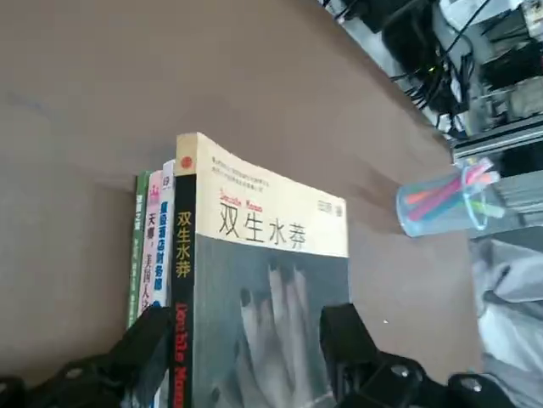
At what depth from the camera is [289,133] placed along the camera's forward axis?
343mm

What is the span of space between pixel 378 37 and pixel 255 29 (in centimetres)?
33.1

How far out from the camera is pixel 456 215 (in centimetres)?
43.8

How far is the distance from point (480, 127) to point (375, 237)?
478.2 cm

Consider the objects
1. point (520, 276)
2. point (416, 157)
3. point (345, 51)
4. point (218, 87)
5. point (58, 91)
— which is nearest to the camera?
point (58, 91)

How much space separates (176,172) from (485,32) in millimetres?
6275

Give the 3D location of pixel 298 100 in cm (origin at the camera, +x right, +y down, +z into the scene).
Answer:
(2.7, -11.9, 36.4)

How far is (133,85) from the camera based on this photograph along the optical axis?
229 mm

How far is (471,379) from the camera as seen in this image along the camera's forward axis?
0.287 ft

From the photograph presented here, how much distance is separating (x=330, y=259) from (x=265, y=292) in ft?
0.264

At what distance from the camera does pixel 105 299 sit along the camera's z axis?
0.627ft

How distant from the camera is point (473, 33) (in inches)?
193.23

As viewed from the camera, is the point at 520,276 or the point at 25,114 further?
the point at 520,276

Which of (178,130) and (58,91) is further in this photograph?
(178,130)

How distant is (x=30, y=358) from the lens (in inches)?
6.40

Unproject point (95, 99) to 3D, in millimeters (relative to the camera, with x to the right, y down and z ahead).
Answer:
(-114, -69, 208)

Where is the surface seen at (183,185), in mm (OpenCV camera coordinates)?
(-48, -12, 174)

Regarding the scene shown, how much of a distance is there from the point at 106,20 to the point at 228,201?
15.7cm

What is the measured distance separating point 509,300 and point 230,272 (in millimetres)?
1025

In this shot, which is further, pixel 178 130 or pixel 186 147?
pixel 178 130

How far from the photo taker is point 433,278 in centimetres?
54.6

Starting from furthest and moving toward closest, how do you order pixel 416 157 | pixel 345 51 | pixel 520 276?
pixel 520 276 > pixel 416 157 > pixel 345 51

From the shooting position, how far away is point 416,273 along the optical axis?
49.8 cm
